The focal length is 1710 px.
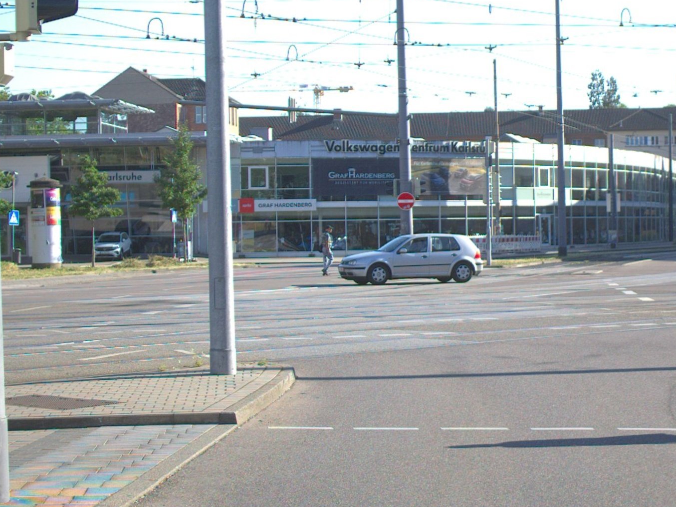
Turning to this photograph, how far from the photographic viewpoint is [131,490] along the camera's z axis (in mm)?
10054

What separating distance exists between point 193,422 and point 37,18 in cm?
474

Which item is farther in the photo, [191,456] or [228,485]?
[191,456]

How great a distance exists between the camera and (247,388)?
15.5m

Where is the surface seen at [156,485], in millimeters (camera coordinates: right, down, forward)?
(-1086, 1377, 10248)

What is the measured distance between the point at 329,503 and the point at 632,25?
79.6 feet

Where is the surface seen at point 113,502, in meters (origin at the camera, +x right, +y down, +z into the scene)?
(-1.26, 1.39, 9.62)

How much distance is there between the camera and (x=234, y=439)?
1261 centimetres

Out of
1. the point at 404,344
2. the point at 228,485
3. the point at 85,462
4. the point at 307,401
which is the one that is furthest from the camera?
the point at 404,344

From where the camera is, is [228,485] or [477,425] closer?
[228,485]

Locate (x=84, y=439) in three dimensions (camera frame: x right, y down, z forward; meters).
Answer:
(-1.88, 1.37, 12.66)

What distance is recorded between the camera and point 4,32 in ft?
30.6

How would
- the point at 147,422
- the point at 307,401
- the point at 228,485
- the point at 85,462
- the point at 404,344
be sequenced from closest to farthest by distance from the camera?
the point at 228,485 → the point at 85,462 → the point at 147,422 → the point at 307,401 → the point at 404,344

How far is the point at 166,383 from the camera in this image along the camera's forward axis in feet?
52.2

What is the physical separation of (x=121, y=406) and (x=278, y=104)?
4593 cm

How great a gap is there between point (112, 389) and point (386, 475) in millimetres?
5093

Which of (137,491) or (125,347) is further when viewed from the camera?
(125,347)

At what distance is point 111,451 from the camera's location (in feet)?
38.9

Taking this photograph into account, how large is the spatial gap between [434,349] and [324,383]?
459 centimetres

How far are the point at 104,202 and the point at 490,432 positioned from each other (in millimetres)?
62513

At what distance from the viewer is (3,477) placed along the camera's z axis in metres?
9.49

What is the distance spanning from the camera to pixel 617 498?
9989 mm

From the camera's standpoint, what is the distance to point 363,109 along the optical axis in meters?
58.6
